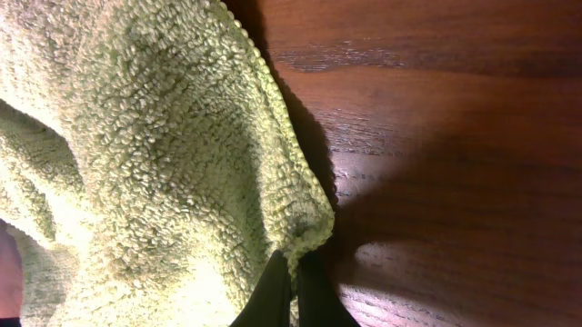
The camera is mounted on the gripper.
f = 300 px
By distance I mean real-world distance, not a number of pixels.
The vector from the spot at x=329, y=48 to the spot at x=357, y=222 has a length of 45 millimetres.
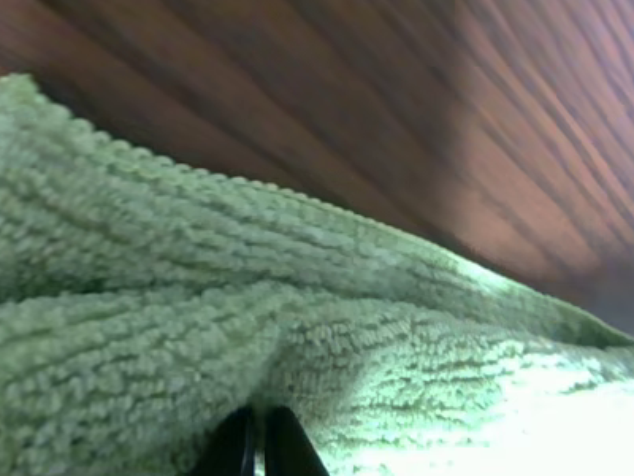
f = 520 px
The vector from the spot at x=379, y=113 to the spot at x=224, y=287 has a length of 44 millimetres.
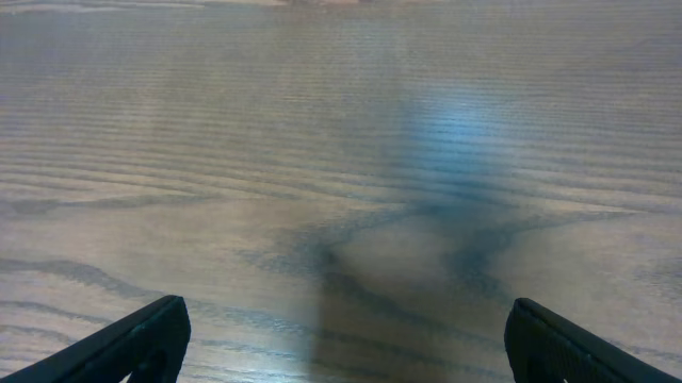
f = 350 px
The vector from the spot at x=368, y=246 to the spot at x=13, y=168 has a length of 268 millimetres.
